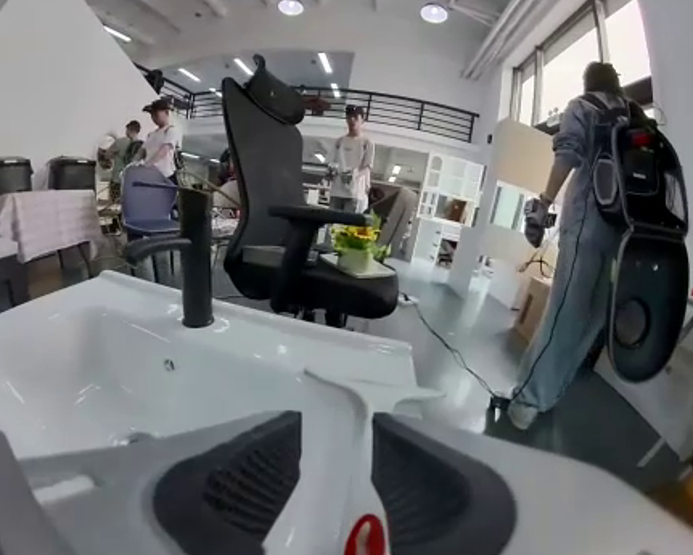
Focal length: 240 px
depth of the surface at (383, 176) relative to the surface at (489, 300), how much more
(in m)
2.40

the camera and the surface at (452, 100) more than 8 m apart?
No.

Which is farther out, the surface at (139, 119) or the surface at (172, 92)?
surface at (172, 92)

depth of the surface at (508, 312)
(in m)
2.33

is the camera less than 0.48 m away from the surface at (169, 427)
Yes.

